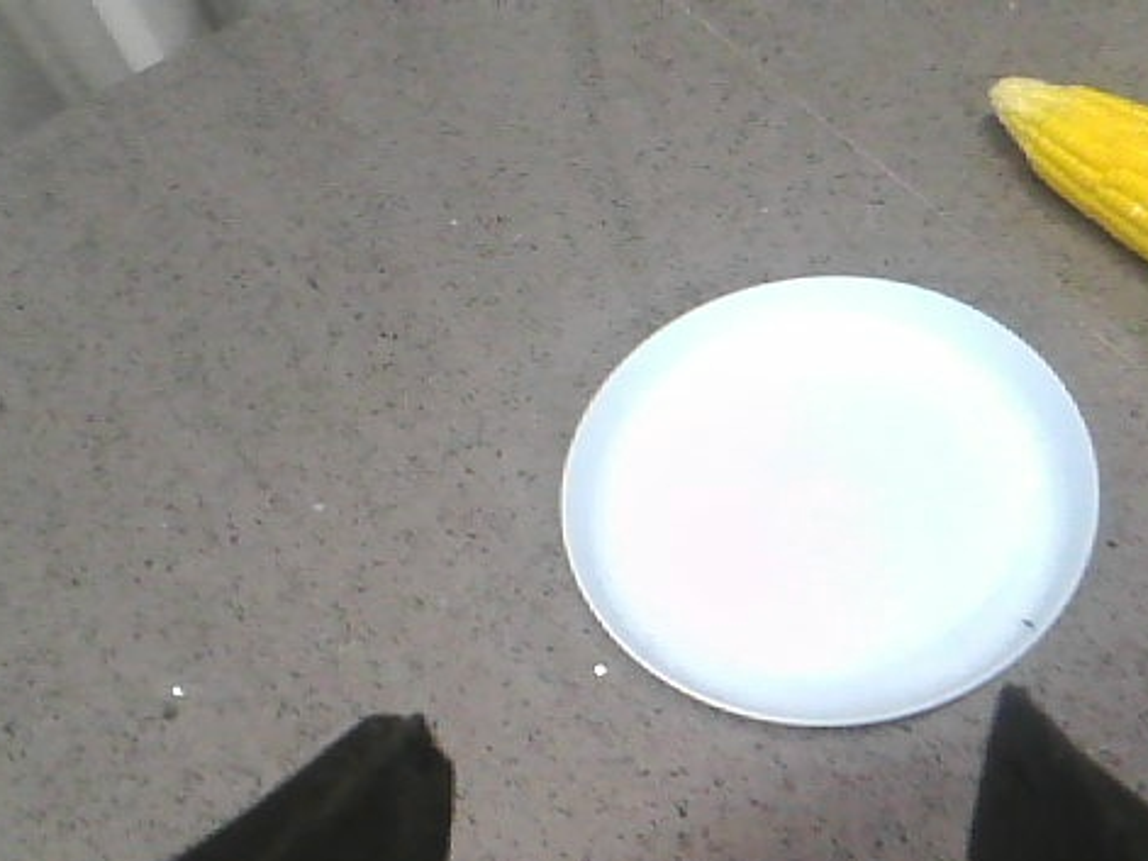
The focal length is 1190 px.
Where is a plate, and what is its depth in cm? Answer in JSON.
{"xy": [832, 486], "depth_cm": 42.9}
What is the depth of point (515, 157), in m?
0.54
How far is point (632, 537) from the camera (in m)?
0.42
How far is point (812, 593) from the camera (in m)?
0.41
